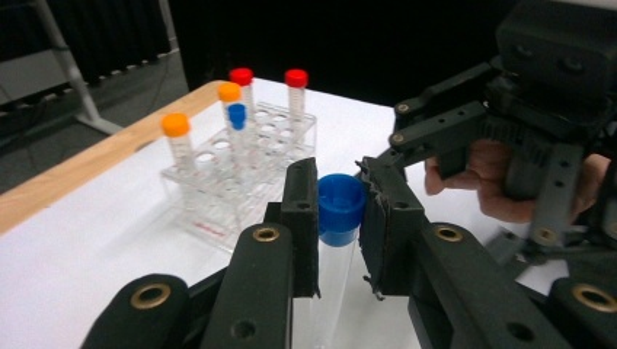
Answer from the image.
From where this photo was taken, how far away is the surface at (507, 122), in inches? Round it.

6 in.

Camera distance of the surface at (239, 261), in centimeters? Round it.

6 cm.

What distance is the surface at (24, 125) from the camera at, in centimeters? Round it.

163 cm.

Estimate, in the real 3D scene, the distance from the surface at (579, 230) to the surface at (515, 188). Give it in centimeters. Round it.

7 cm.

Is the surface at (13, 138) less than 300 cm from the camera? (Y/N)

Y.

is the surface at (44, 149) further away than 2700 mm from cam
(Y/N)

N.

